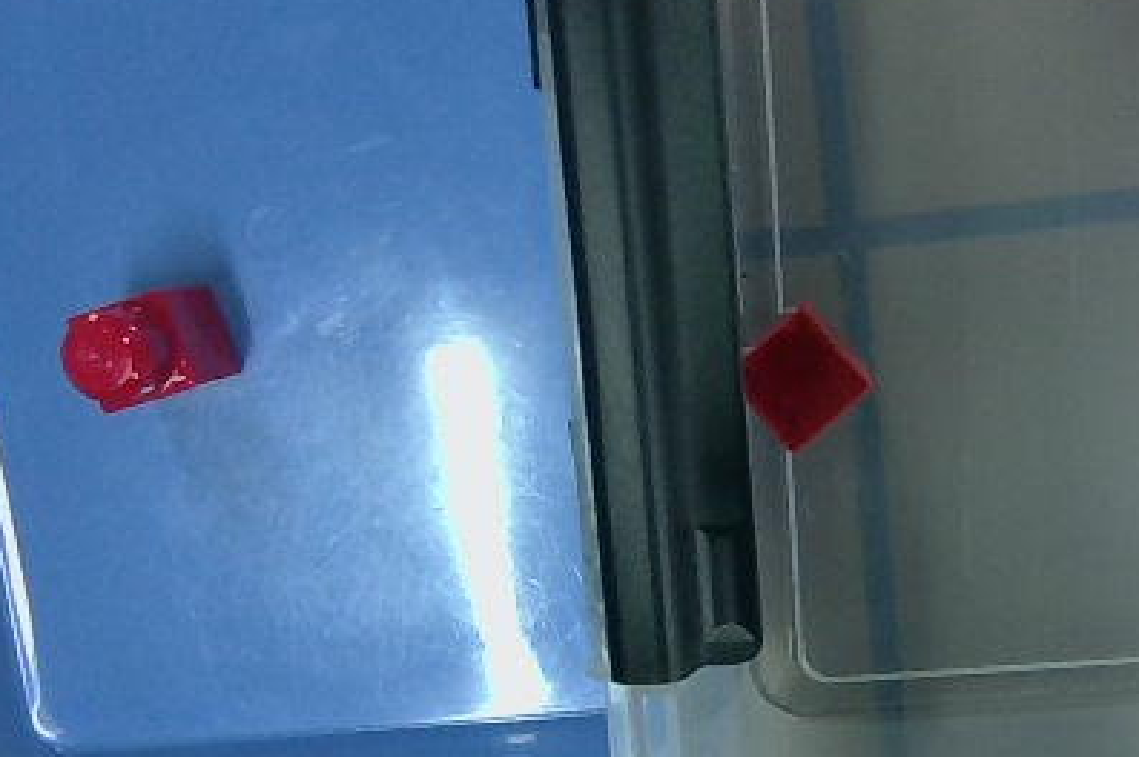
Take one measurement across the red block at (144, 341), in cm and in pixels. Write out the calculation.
Physical span ≈ 3.0 cm
Opposite edges: (131, 300), (164, 398)
Span in pixels = √((164 - 131)² + (398 - 300)²) = 103 px
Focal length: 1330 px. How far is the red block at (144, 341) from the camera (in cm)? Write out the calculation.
Distance from the camera = focal length × physical span / span in pixels = 1330 × 3.0 / 103 = 38.7 cm
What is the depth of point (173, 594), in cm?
45.1
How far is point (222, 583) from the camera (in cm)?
45.0
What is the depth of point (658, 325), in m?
0.26
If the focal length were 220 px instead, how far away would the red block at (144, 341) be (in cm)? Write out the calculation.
Distance from the camera = focal length × physical span / span in pixels = 220 × 3.0 / 103 = 6.4 cm
